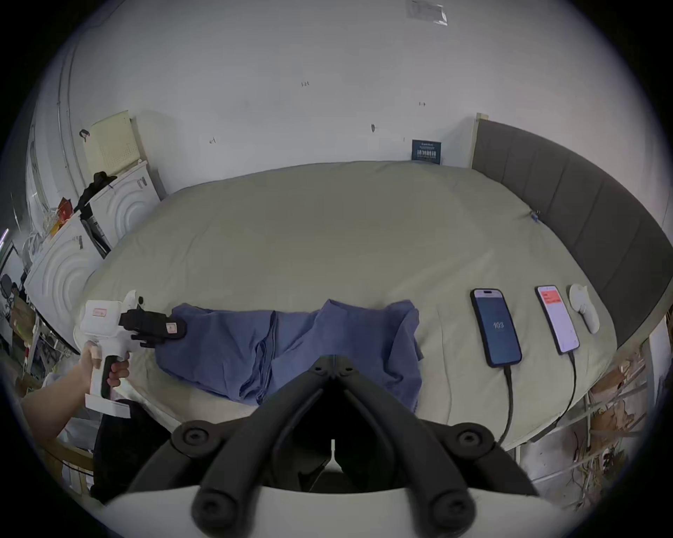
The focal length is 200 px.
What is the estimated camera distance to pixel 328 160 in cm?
104.6

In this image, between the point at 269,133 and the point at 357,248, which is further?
the point at 269,133

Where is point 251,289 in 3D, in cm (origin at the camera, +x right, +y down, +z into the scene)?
(-16.5, 3.9, 36.3)

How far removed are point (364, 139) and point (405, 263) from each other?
2.983 feet

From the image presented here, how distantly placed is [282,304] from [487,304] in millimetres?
365

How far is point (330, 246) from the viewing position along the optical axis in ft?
1.429

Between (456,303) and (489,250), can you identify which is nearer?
(456,303)

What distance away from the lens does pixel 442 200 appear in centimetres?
55.6

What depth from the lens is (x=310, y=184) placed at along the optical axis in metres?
0.736

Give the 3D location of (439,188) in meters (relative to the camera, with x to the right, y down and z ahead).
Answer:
(0.374, -0.293, 0.626)

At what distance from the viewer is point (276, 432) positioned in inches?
1.68

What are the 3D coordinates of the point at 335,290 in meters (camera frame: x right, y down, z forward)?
(-0.002, 0.037, 0.347)

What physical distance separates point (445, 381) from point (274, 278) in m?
0.344

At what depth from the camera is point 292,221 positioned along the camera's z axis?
529 millimetres

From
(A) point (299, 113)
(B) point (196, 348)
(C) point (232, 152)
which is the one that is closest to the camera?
(B) point (196, 348)

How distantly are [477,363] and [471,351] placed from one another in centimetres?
2.1

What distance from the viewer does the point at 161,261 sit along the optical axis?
1.545 feet

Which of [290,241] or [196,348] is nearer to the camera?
[196,348]

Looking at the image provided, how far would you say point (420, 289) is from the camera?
1.091 ft

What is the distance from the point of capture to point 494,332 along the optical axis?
0.247 m

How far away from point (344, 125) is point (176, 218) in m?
0.966

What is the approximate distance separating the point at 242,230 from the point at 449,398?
23.68 inches

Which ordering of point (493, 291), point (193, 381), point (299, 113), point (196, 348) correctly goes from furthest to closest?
point (299, 113) → point (493, 291) → point (196, 348) → point (193, 381)
